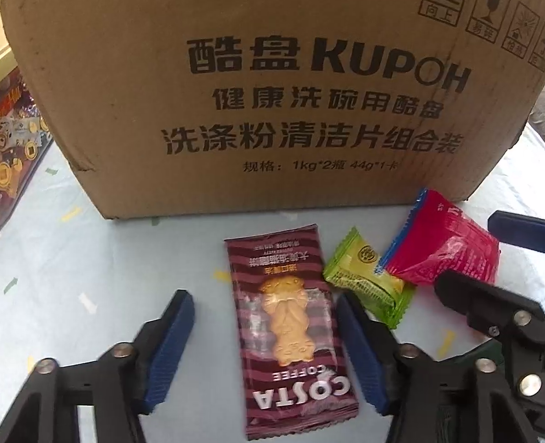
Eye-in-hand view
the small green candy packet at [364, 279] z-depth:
11.7 centimeters.
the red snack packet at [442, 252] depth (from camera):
11.1 centimeters.
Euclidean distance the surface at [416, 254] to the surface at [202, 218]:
10.8 centimeters.
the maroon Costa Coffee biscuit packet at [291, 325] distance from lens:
11.0 centimeters.
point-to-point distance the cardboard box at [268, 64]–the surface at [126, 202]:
9.7 centimeters.
